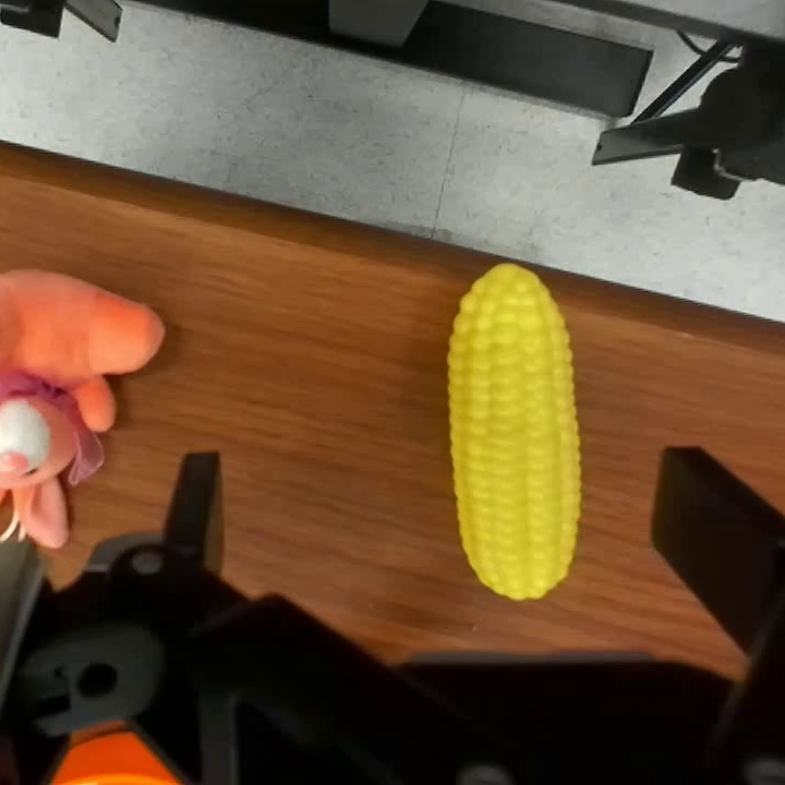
Would a person facing the camera see the pink plush toy to the left of the yellow corn cob?
Answer: No
Which direction word would guide someone correctly about where the pink plush toy is relative to the yellow corn cob, left or right?
Answer: Left
